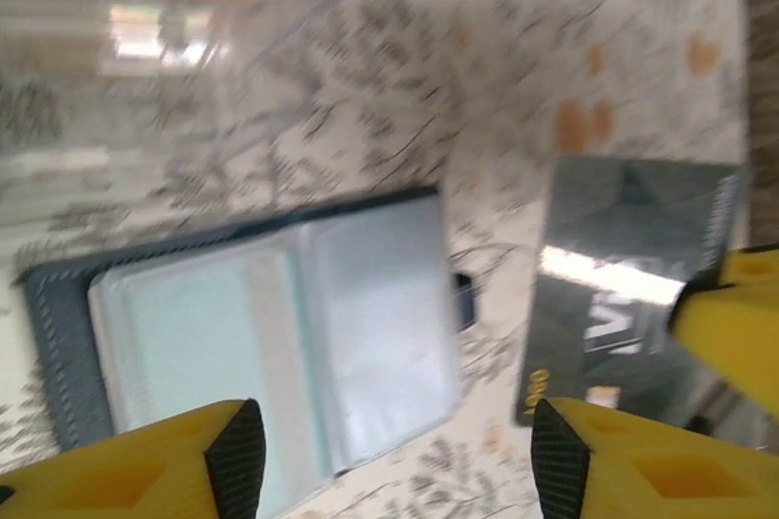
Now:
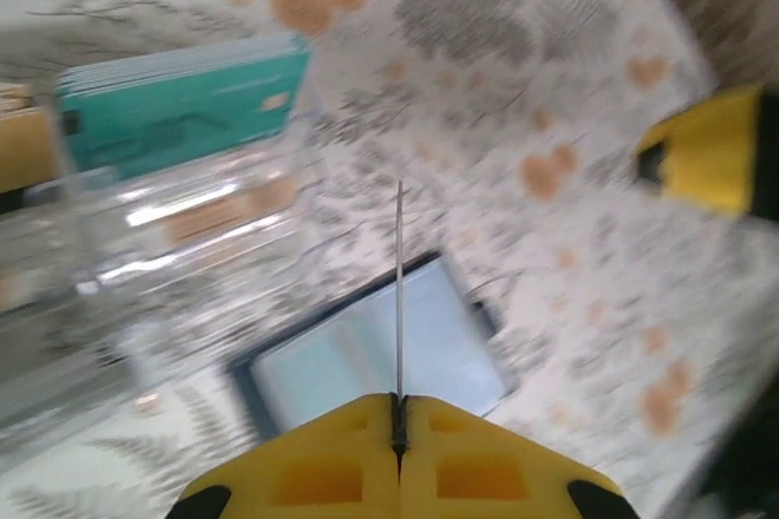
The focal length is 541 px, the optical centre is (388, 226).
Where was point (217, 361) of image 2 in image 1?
[18, 260]
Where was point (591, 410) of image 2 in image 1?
[529, 438]
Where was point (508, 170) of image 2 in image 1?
[543, 108]
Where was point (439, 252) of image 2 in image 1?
[435, 188]
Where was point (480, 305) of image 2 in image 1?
[466, 280]
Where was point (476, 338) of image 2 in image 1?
[448, 326]
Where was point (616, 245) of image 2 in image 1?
hidden
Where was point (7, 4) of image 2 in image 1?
out of view
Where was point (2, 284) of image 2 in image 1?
out of view
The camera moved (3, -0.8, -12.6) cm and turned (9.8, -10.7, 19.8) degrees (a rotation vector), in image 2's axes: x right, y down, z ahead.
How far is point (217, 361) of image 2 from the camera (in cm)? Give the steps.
Match in image 1: (18, 260)
Lens distortion: small
Without the rotation = (18, 260) rotated by (-9.8, 10.7, -19.8) degrees = (183, 447)
Shift in y = 447 - 361 = 86 px
Pixels from centre = 447 - 226 = 221 px
Depth = (focal length * move down - pixels from centre * move ahead) / shift = (541 * (-0.8) - 221 * (-12.6)) / 86 = (-432.8 - (-2784.6)) / 86 = 2351.8 / 86 = 27.3 cm
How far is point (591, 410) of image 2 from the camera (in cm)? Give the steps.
Match in image 1: (529, 438)
Lens distortion: small
Without the rotation = (529, 438) rotated by (-9.8, 10.7, -19.8) degrees = (754, 484)
Shift in x = 754 - 591 = 163 px
Pixels from centre = 754 - 388 = 366 px
Depth = (focal length * move right - pixels from centre * move ahead) / shift = (541 * 3 - 366 * (-12.6)) / 163 = (1623 - (-4611.6)) / 163 = 6234.6 / 163 = 38.2 cm
